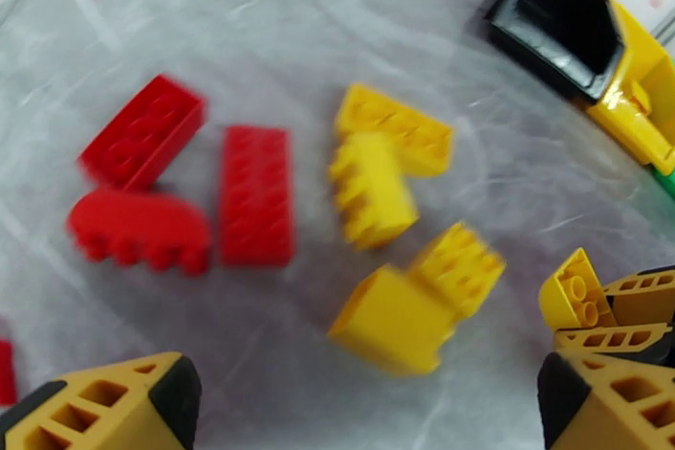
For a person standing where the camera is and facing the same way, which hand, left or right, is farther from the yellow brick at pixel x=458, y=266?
left

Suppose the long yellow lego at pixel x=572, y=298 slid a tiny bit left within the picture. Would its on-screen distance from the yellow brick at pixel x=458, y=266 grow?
no

